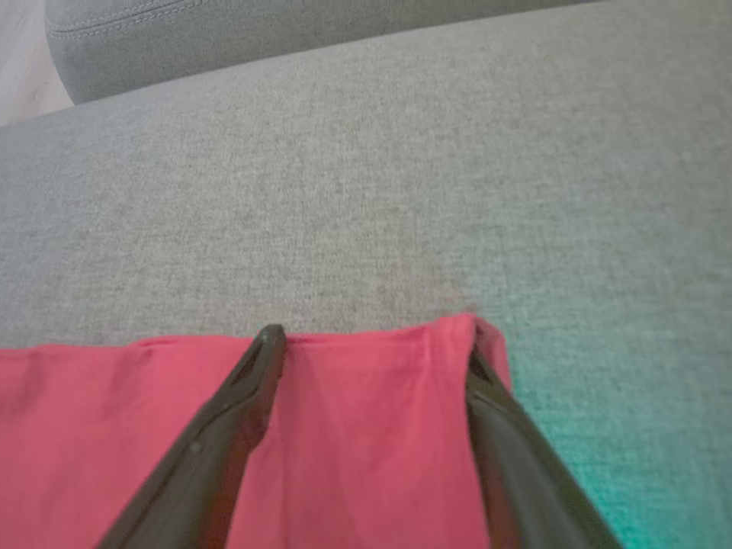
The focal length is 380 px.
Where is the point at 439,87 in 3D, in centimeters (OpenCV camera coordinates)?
(2.7, -7.0, 14.7)

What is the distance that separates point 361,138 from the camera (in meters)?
0.139

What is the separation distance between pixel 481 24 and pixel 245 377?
0.180m

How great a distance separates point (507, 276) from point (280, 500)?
83 millimetres

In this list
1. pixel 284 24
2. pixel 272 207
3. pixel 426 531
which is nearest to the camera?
pixel 426 531

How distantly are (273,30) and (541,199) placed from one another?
0.846ft

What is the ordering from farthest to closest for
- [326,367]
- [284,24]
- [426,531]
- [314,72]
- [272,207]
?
[284,24] > [314,72] > [272,207] > [326,367] > [426,531]

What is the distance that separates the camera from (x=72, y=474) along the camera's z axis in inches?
3.77

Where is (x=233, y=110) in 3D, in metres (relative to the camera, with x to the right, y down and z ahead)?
(-0.057, -0.070, 0.164)

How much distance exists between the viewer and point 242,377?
0.086m

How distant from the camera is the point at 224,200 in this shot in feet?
0.449

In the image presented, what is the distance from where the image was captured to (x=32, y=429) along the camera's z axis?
102 mm

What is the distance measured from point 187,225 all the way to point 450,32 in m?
0.141

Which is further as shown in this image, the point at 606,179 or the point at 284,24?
the point at 284,24

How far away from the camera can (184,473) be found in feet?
0.200

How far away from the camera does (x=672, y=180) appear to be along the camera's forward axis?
0.111 metres

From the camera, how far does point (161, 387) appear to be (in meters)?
0.103

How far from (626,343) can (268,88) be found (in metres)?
0.164

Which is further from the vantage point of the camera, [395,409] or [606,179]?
[606,179]

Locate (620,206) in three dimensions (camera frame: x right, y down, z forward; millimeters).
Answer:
(72, -19, 109)

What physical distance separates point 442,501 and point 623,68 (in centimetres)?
15.4

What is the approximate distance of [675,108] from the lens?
4.88 inches

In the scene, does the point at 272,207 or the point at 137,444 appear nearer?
the point at 137,444
